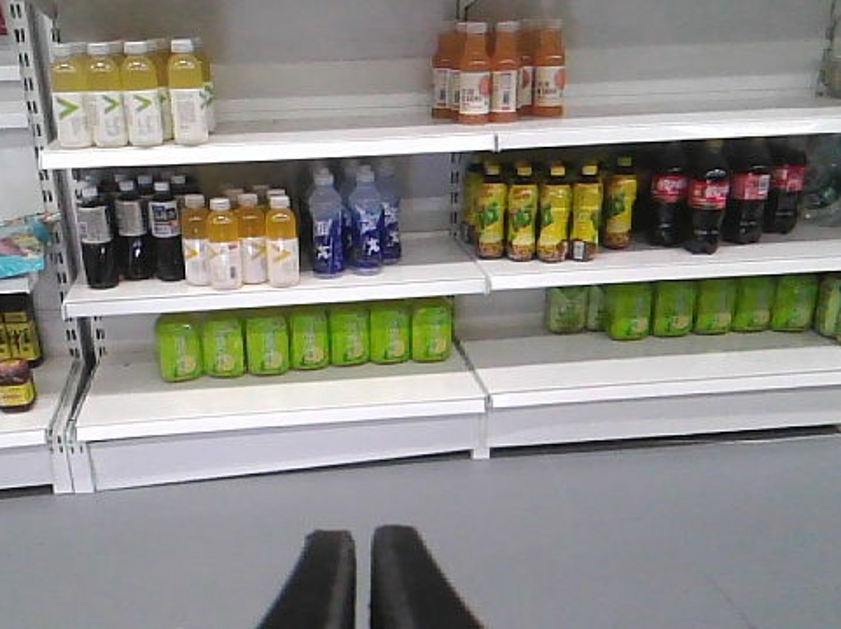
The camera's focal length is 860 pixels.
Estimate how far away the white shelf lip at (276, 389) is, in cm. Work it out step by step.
Real span ≈ 88.1 cm
Edge pixels: (84, 400), (475, 379)
Span in pixels = √((475 - 84)² + (400 - 379)²) = 392 px
Depth = focal length · real span / span in pixels = 860 · 88.1 / 392 = 193.3 cm
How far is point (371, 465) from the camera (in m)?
1.96
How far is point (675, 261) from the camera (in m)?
1.91
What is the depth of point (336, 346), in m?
2.02
